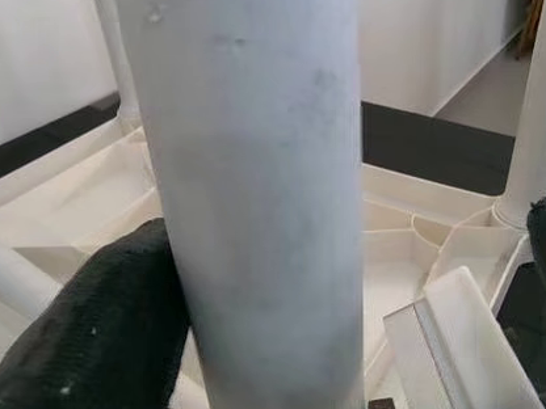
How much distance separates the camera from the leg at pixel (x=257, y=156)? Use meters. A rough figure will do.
Roughly 0.07 meters from the viewpoint.
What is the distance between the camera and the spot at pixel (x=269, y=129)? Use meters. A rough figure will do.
Around 0.06 meters.
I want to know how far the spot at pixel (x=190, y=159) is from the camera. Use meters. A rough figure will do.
Its depth is about 0.07 meters.
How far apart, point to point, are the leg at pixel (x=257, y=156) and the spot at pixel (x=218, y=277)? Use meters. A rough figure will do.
Approximately 0.02 meters.
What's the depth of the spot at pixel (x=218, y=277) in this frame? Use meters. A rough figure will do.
The camera is 0.08 meters from the spot at pixel (x=218, y=277).
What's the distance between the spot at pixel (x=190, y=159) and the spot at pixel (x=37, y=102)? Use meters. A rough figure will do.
~0.66 meters
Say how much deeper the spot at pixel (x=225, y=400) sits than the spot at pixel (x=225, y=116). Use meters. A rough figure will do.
Just about 0.03 meters.
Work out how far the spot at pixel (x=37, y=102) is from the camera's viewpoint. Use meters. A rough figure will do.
The camera is 0.66 meters from the spot at pixel (x=37, y=102).
